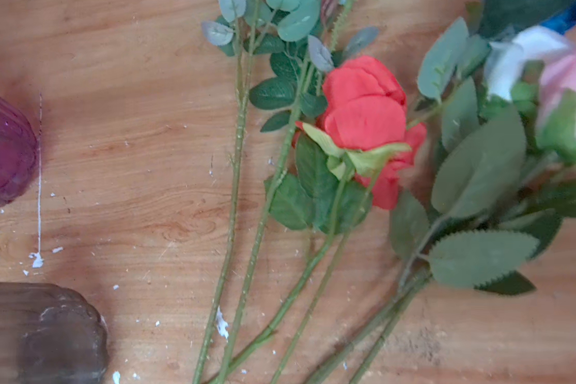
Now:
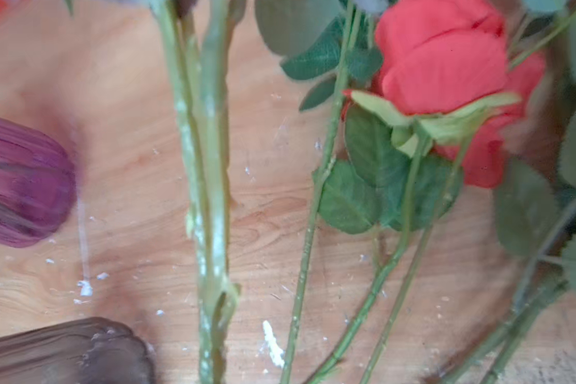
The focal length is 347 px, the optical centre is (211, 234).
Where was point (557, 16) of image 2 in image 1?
[435, 101]
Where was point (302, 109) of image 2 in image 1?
[263, 131]
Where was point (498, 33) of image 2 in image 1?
[401, 103]
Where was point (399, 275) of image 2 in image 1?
[323, 267]
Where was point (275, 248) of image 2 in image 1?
[228, 239]
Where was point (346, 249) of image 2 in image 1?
[286, 245]
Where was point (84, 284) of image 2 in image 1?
[36, 256]
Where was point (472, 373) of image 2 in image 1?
[367, 341]
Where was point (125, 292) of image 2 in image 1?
[81, 266]
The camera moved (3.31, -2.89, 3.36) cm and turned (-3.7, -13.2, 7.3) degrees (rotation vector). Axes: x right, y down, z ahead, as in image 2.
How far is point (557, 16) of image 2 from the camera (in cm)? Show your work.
Match in image 1: (435, 101)
Lens distortion: small, but non-square pixels can throw off triangulation
Estimated depth ≈ 16.5 cm
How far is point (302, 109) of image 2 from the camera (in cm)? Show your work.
Match in image 1: (263, 131)
Lens distortion: small, but non-square pixels can throw off triangulation
Estimated depth ≈ 23.8 cm
